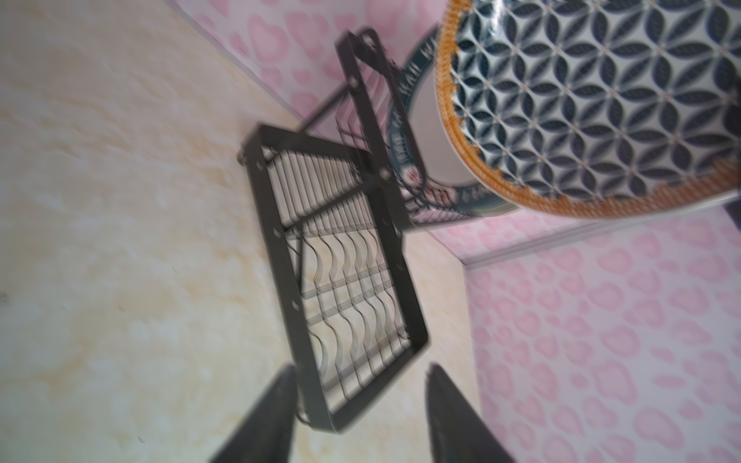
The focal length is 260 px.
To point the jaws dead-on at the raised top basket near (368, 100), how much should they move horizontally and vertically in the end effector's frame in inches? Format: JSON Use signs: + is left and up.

{"left_in": -0.2, "up_in": 3.2}

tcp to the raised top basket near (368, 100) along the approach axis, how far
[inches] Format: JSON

{"result_in": 8.7}

